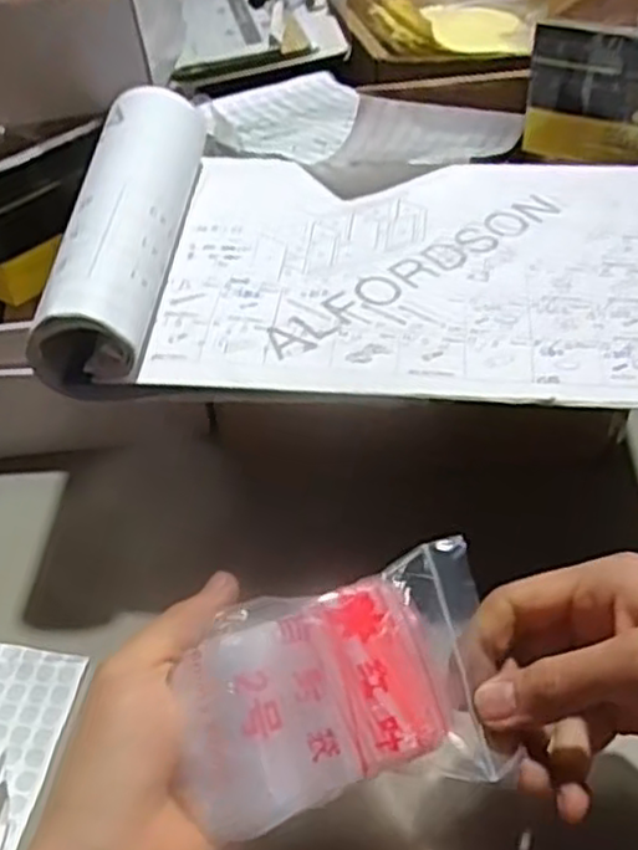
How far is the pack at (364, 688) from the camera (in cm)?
32.0
